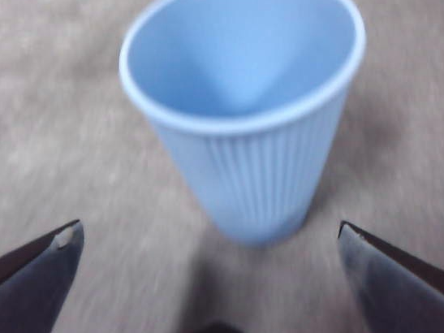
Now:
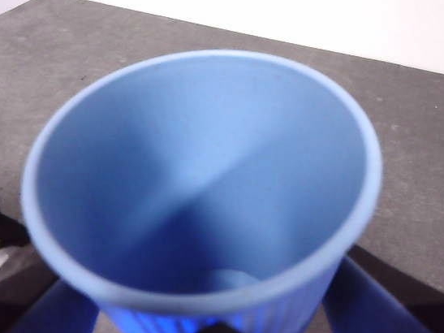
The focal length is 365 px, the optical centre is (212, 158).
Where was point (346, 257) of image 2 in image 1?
on the gripper
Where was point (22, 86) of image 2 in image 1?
out of view
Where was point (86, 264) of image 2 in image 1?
on the gripper
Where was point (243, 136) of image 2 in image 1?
out of view
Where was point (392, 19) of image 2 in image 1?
out of view
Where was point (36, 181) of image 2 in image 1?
moved
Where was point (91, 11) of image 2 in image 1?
out of view
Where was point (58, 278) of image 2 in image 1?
on the gripper
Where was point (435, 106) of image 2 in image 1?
out of view
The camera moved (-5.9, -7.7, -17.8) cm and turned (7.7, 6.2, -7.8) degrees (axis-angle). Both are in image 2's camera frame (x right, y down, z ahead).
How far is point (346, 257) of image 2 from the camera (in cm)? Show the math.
In image 1: it moves with the camera, so can't triangulate
Estimated depth ~ 10.4 cm
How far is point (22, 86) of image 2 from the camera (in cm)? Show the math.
In image 1: out of view, so can't triangulate
Estimated depth ~ 63.3 cm
